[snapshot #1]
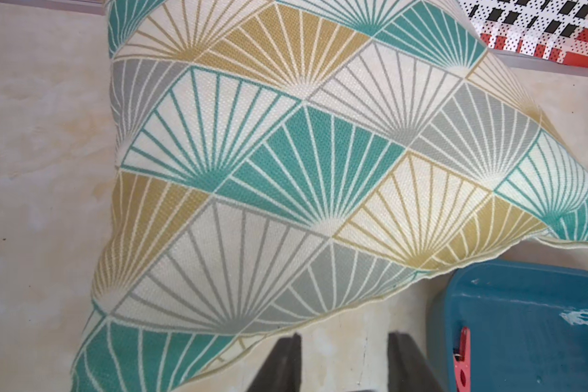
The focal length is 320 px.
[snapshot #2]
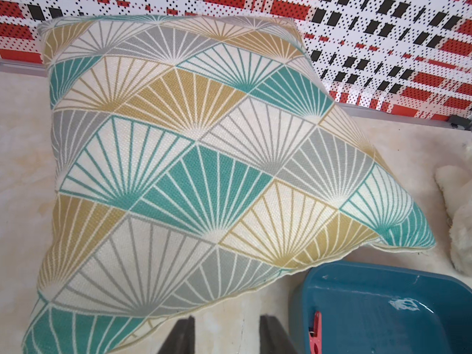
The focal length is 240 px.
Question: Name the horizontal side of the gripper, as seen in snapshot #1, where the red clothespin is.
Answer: right

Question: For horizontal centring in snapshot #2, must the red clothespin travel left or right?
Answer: left

